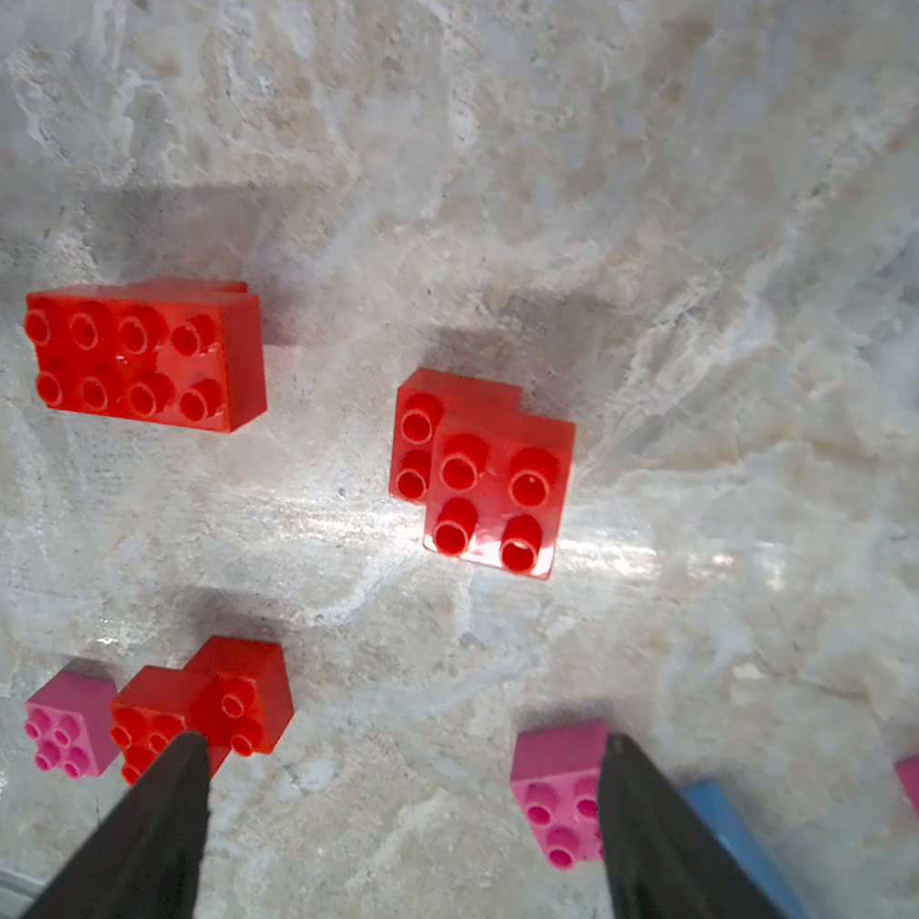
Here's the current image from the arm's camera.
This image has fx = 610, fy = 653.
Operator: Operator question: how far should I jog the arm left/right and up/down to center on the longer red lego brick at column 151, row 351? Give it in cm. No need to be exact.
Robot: Left by 7 centimeters, up by 3 centimeters
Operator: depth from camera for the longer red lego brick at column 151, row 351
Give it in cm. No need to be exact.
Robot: 16 centimeters
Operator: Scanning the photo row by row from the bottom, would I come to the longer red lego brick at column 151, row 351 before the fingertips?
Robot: No
